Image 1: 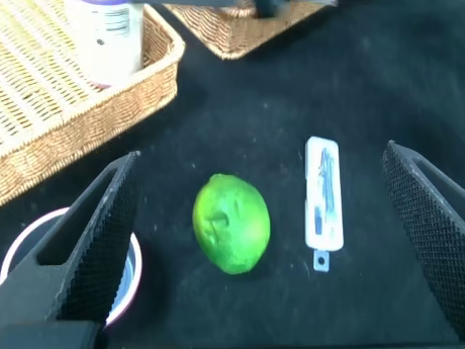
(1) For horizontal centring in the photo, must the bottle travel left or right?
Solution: right
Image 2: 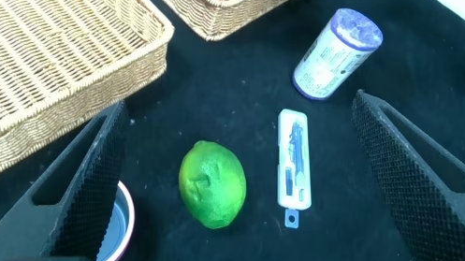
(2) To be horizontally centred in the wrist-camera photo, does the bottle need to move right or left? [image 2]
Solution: left
